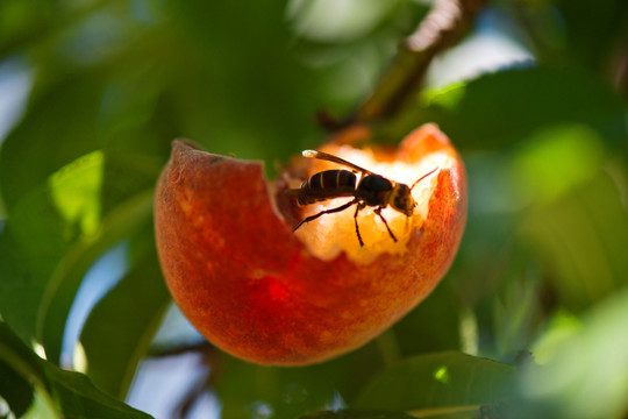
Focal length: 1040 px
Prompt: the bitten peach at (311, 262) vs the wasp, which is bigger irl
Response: The bitten peach

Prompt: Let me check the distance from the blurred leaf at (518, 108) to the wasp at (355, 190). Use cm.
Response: 5.9 cm

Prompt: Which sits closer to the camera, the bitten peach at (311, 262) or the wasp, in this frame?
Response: The bitten peach

